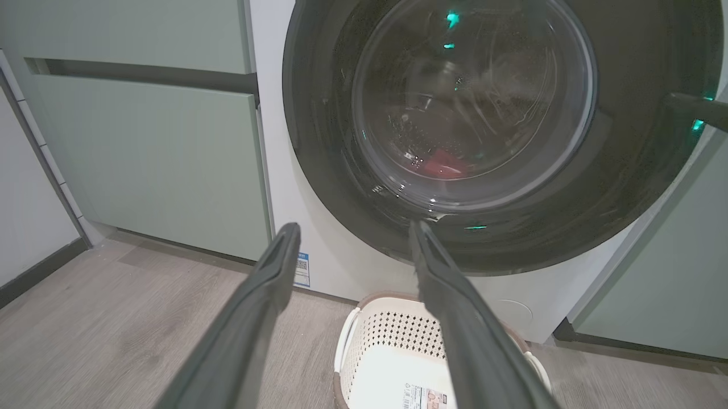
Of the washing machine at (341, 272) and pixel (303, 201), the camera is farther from the washing machine at (341, 272).
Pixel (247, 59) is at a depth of 16 inches.
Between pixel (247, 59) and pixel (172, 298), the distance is 24 inches.
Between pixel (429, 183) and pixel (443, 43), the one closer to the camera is pixel (443, 43).
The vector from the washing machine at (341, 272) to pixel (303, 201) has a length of 8 inches.
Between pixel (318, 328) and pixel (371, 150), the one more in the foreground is pixel (371, 150).
